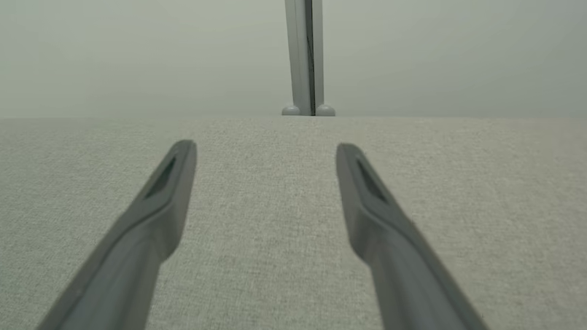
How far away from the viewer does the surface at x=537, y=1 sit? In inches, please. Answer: Around 21.7 in.
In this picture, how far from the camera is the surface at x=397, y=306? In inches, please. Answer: Somewhere near 2.8 in.
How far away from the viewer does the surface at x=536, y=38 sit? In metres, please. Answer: Looks like 0.582 m.
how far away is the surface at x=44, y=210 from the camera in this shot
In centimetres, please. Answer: 29.8 cm.
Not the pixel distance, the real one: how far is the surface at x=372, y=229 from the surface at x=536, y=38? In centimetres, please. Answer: About 66.6 cm, straight-line.
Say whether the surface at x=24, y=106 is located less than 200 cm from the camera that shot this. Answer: Yes
